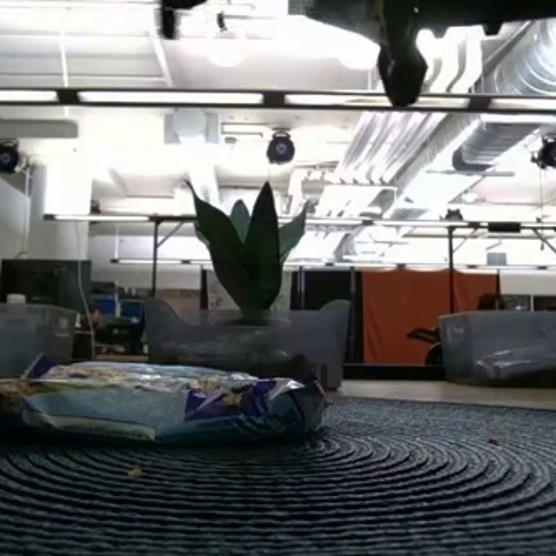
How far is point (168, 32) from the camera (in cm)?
55.8
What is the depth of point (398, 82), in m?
0.452
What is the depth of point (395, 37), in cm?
41.3
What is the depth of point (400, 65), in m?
0.469
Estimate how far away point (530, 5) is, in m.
0.400
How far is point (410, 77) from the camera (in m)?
0.448
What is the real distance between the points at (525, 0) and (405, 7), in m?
0.084
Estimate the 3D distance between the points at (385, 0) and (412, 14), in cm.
4.1
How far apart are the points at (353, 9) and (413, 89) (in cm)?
8.8
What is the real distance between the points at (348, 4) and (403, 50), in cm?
6.9
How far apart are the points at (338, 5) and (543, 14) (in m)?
0.155
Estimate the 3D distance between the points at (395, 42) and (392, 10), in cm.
2.5
